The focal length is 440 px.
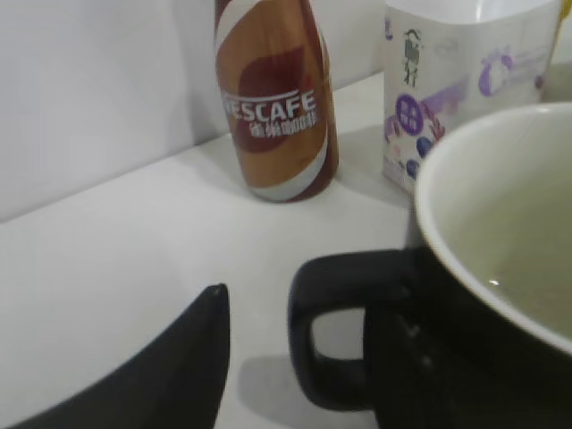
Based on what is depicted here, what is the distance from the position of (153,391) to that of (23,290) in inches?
7.29

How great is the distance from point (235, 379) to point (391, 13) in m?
0.16

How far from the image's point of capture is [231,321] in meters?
0.18

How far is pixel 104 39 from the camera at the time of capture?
9.67 inches

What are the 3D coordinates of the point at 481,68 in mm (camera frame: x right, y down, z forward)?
(74, -50, 169)

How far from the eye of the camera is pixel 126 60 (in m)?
0.26

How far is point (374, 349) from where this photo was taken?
0.11 m

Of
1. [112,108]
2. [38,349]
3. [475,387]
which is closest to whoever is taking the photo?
[475,387]

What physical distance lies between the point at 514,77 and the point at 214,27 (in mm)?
129

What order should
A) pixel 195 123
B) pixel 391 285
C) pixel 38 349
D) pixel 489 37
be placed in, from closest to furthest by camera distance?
1. pixel 391 285
2. pixel 489 37
3. pixel 38 349
4. pixel 195 123

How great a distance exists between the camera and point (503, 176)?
0.13 metres

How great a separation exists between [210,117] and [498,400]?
0.864 ft

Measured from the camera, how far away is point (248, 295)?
19.4 cm

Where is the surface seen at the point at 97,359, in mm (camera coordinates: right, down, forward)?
(-77, 65, 180)

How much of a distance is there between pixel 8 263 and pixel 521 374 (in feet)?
0.82

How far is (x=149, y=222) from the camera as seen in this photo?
0.25 metres

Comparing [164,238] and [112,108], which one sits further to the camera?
[112,108]

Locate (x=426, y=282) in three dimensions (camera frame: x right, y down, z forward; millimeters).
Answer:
(30, 17, 93)

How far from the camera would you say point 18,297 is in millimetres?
216

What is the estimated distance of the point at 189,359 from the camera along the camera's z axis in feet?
0.27

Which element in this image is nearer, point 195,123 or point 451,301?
point 451,301

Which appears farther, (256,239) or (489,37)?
(256,239)

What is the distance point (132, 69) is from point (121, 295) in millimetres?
134
